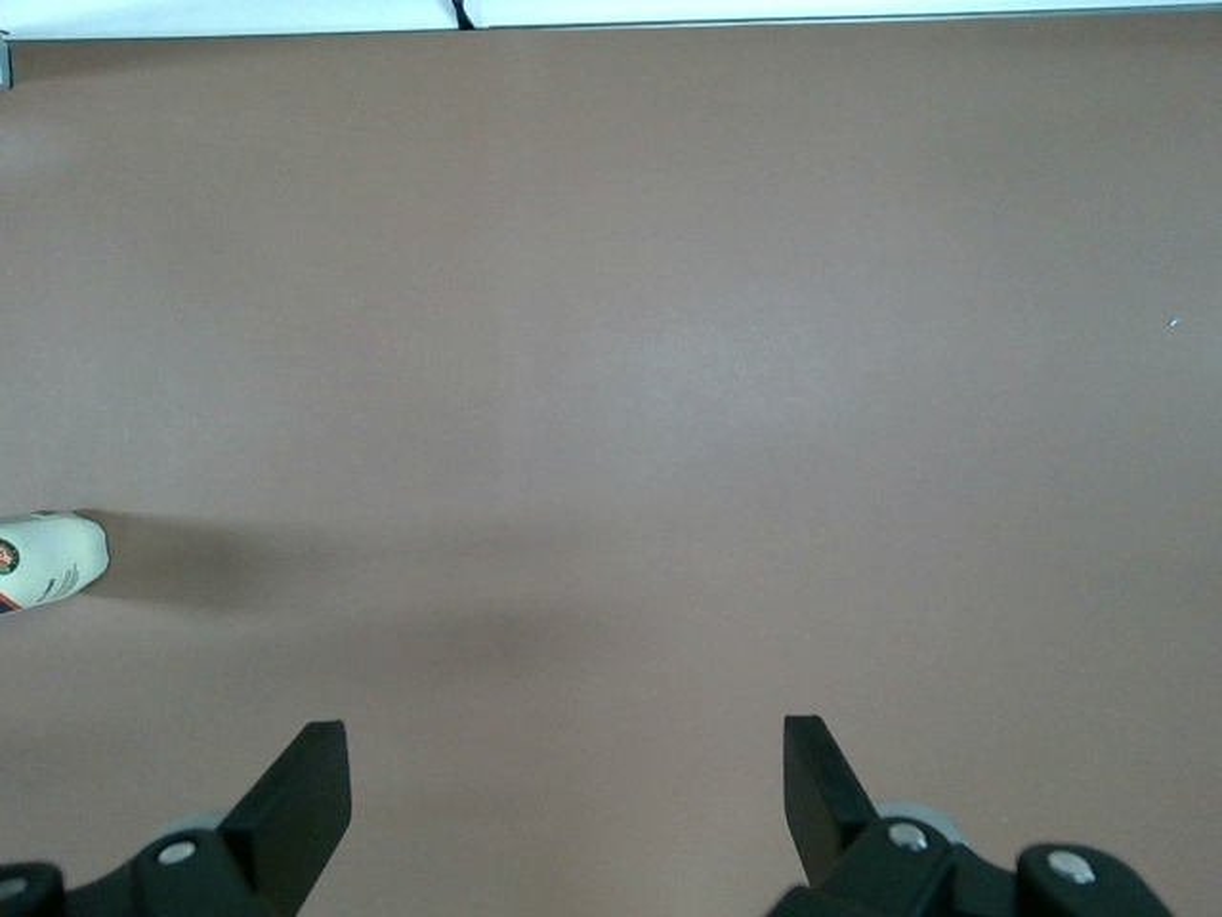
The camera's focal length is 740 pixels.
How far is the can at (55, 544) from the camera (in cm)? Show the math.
True span: about 7.1 cm
Edge pixels: (55, 512), (55, 600)
Span in pixels = 600 - 512 = 88 px
Depth = focal length * true span / span in pixels = 740 * 7.1 / 88 = 59.7 cm
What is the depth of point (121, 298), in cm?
62.8
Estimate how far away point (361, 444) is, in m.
0.635
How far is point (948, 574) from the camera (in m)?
0.644
